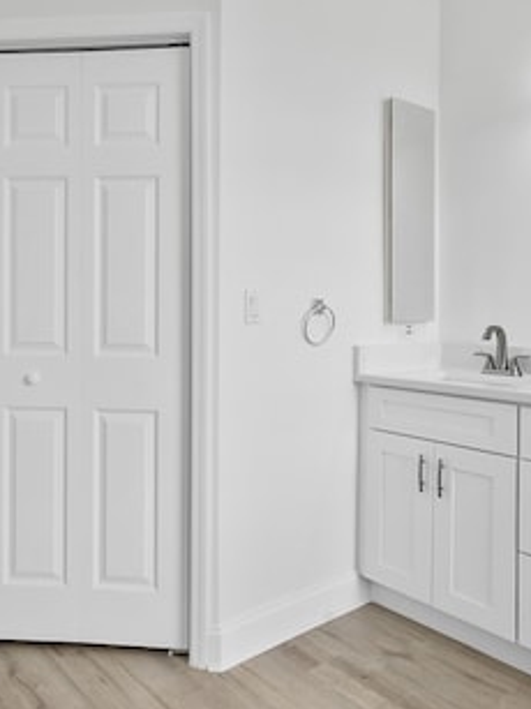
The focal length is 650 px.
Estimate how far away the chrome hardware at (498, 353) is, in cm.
258.4
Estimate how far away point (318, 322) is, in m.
2.418
